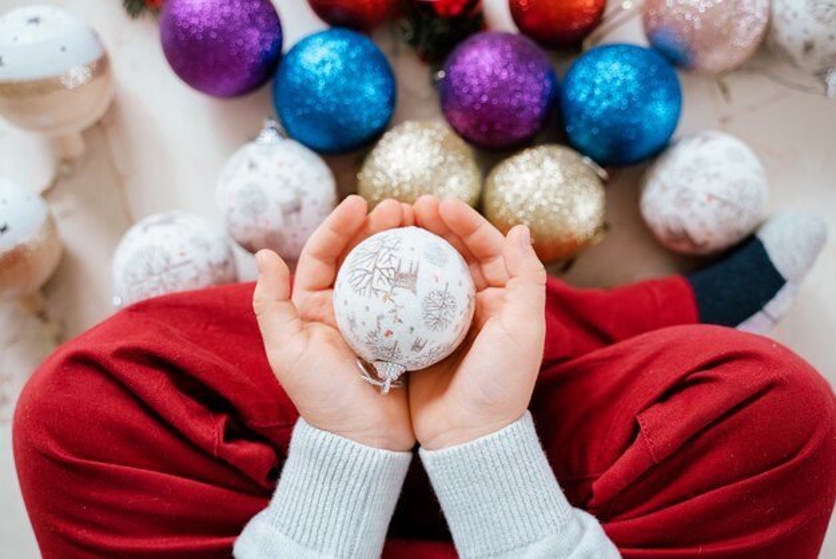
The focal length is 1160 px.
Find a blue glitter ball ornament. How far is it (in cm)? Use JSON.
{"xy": [620, 103], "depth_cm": 56.9}
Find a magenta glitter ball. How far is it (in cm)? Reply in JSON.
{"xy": [497, 88], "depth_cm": 57.0}
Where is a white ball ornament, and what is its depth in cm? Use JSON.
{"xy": [403, 301], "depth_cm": 46.1}
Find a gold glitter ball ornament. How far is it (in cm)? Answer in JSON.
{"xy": [548, 199], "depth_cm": 57.4}
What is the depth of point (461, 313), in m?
0.474
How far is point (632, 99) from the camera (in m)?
0.568
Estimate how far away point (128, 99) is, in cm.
65.1
